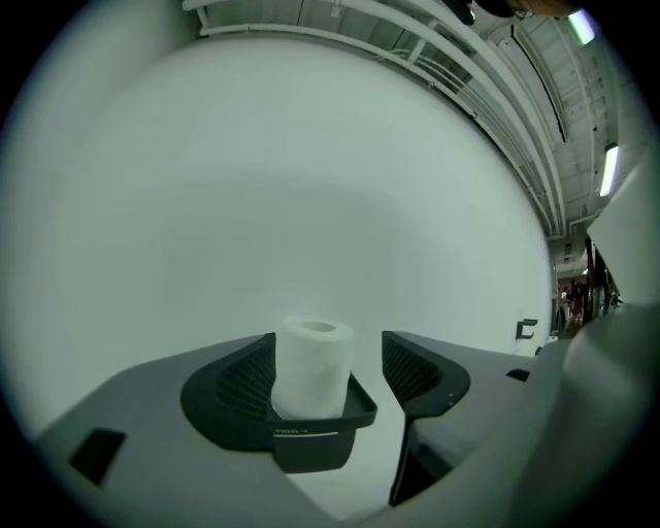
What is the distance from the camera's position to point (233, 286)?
0.194 m

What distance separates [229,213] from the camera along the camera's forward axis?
205mm

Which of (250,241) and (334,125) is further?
(334,125)

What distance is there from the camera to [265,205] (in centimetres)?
22.3

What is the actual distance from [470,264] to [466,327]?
176 mm

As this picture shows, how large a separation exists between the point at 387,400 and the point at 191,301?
375 mm

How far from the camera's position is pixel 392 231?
0.931ft

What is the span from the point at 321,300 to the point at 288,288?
0.169ft

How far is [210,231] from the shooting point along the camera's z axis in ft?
0.636

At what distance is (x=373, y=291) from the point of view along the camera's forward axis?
253 mm

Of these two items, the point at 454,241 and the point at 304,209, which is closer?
the point at 304,209

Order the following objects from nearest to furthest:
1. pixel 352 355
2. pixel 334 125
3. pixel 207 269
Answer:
pixel 207 269 < pixel 352 355 < pixel 334 125

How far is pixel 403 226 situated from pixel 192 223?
37.4cm

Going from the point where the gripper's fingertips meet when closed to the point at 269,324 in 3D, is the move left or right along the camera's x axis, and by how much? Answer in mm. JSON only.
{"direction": "left", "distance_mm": 94}

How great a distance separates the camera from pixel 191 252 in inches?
7.13

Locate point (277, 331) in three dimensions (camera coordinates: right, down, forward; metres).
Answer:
(-0.075, 0.097, 0.200)

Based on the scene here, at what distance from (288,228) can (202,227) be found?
0.132 metres

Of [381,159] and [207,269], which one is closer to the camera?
[207,269]

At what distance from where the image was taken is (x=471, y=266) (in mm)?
359

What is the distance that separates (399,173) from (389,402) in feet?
1.621

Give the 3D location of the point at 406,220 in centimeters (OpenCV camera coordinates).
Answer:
(15.7, -8.8, 30.0)

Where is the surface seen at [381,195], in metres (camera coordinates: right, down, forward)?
(0.099, -0.134, 0.291)

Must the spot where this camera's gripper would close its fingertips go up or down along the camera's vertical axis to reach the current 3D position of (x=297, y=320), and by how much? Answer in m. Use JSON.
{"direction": "down", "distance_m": 0.030}

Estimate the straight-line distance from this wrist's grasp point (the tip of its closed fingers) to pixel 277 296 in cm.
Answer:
12.9

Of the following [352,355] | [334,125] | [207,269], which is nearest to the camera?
[207,269]

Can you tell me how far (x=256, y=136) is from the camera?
0.773ft

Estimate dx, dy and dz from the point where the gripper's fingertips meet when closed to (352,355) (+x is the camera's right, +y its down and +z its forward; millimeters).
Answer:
(25, 95, 114)
